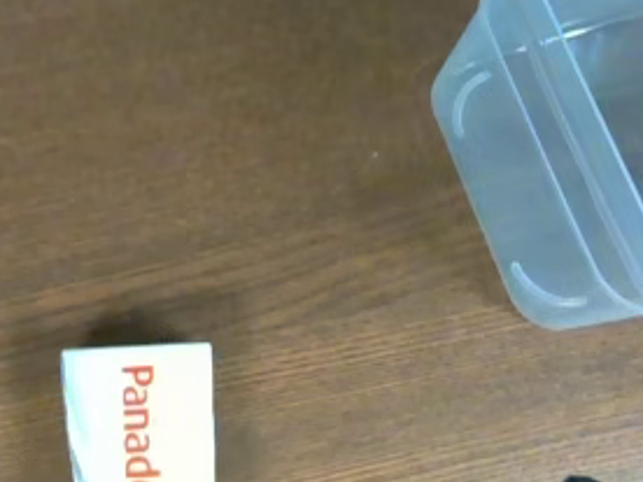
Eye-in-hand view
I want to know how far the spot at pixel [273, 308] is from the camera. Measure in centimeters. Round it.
29 cm
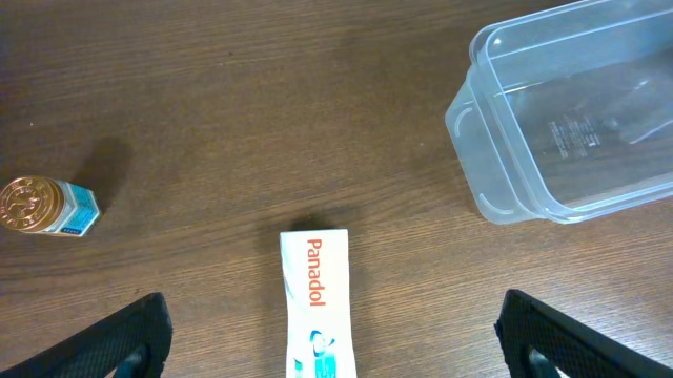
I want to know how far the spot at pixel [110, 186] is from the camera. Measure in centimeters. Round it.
29 cm
